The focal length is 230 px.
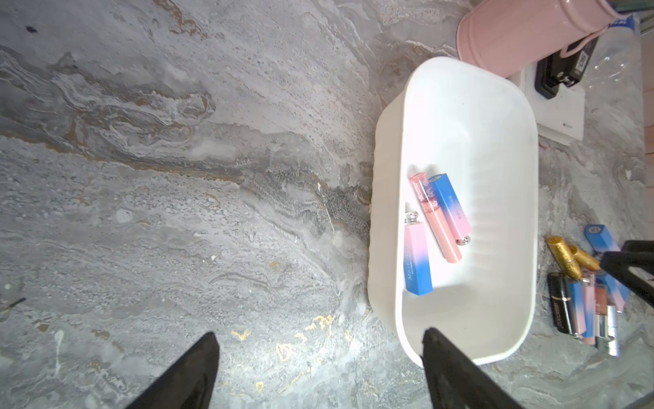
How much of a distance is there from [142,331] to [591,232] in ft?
1.95

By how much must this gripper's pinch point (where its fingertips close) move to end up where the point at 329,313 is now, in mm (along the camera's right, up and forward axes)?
(9, -45, 129)

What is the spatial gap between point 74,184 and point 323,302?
214 millimetres

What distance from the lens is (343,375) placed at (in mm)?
227

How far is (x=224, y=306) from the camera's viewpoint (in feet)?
0.64

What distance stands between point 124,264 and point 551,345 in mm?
538

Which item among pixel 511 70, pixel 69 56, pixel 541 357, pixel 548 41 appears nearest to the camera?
pixel 69 56

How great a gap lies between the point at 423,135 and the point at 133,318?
0.32m

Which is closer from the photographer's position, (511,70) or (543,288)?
(511,70)

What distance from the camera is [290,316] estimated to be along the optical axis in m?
0.21

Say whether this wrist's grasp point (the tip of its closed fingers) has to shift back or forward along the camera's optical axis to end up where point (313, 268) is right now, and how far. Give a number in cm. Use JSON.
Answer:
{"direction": "forward", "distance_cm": 12.4}

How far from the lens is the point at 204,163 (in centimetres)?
19.2

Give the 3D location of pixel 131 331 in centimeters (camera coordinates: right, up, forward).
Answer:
(-14.3, -8.6, 17.2)

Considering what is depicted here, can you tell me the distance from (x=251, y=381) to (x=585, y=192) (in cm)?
54.4

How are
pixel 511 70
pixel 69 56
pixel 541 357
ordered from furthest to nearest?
pixel 541 357
pixel 511 70
pixel 69 56

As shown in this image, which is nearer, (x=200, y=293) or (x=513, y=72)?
(x=200, y=293)

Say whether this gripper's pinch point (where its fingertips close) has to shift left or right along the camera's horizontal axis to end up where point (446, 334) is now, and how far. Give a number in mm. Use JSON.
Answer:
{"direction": "right", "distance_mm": 122}

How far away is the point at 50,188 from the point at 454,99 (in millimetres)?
353

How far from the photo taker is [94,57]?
0.556ft

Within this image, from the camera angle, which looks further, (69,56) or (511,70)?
(511,70)

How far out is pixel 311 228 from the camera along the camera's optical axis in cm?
22.0

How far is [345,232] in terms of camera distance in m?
0.23

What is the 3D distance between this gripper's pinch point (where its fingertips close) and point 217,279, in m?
0.13

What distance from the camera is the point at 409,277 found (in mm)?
237

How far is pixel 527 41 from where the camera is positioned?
0.771ft

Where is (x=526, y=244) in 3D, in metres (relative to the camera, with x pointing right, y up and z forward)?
(0.206, -0.033, 0.229)

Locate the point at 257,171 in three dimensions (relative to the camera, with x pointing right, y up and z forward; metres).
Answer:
(-0.057, 0.031, 0.205)
